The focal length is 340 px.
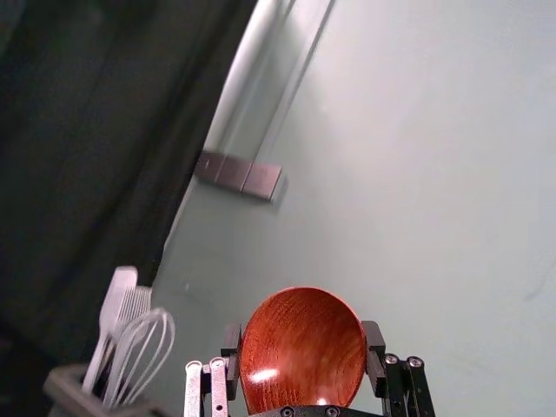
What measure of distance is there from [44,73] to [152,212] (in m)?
0.394

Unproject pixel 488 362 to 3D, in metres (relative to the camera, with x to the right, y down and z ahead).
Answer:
(0.404, 0.293, 0.648)

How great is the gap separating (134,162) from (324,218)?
0.508m

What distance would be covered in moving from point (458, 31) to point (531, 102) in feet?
0.827

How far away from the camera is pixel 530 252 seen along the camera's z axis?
670 millimetres

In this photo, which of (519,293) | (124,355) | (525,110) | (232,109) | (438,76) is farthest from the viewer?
(232,109)

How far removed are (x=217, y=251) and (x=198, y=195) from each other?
0.595ft

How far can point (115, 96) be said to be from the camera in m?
0.803

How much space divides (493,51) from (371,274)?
0.599 meters

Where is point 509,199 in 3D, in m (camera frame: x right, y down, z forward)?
(0.484, -0.021, 0.707)

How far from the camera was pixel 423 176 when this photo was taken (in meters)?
0.780

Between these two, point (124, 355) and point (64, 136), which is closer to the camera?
point (124, 355)

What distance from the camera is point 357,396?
71.1 centimetres

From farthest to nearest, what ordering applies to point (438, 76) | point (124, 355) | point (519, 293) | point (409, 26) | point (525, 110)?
point (409, 26) → point (438, 76) → point (525, 110) → point (519, 293) → point (124, 355)

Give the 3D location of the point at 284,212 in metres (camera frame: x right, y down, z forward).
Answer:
(0.018, 0.008, 0.876)

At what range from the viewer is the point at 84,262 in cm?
85.5

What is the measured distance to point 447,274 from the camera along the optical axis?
71.0 centimetres

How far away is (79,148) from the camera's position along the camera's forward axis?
78.2 centimetres

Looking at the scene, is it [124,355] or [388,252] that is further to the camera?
[388,252]

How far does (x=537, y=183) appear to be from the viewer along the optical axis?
696 mm

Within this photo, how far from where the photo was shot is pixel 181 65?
0.902 meters

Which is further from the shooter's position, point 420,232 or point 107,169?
point 107,169

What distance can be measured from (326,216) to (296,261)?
5.10 inches
